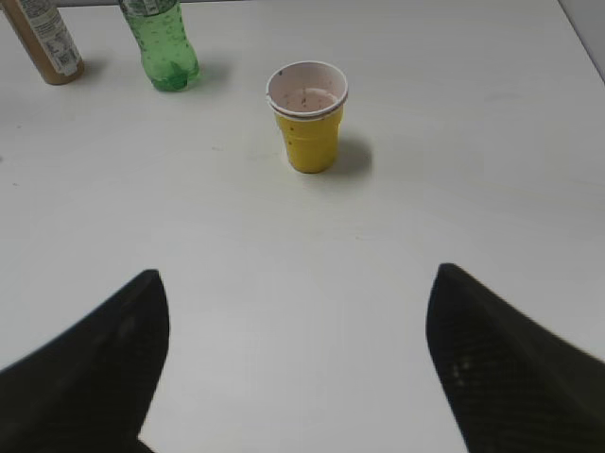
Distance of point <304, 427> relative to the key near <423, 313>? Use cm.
I don't see the key anywhere in the frame.
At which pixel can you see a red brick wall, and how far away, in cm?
There isn't a red brick wall in this view.
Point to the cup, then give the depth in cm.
<308, 118>, 37.4 cm
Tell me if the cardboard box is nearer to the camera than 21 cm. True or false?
The camera can't see the cardboard box from here.
